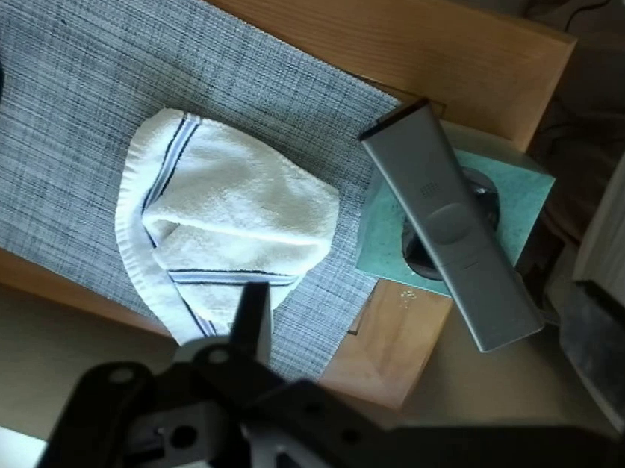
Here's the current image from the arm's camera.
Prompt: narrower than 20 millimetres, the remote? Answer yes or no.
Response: No

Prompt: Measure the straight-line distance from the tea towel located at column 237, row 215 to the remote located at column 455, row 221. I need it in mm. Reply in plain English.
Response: 227 millimetres

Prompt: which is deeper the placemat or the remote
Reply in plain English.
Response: The placemat lies farther out.

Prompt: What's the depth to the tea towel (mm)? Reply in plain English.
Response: Around 537 millimetres.

